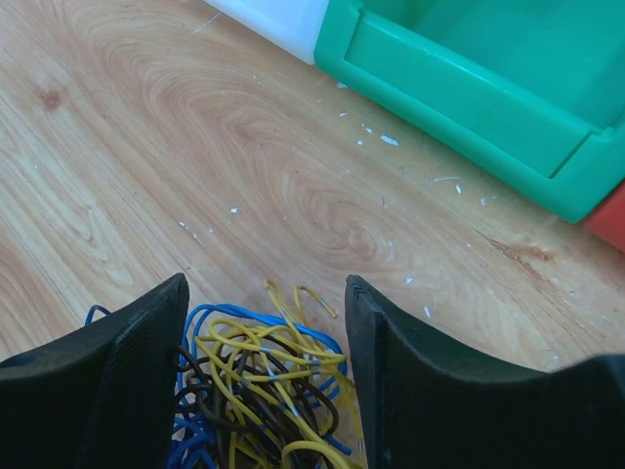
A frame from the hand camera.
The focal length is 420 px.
Which sits further from the lens, the point at (454,81) or the point at (215,263)? The point at (215,263), I'd say.
Could you estimate how far the point at (124,270) is from the camera (cm)? Approximately 19.3 centimeters.
Give the depth of the point at (557,162) relative to the camera. Report lengths in cm. Its depth is about 14.2 centimeters.
Along the viewing direction, how far away is the point at (199,447) (cm)? Close to 14.3 centimeters.
Work out how far the point at (243,277) is from the point at (124,270). Report lengths in cm. Close to 6.0 centimeters.
Does the point at (192,343) fall at a range of less than 35 centimeters from the camera? Yes
please estimate depth for the point at (243,277)
Report lengths in cm. 18.4 centimeters or so.
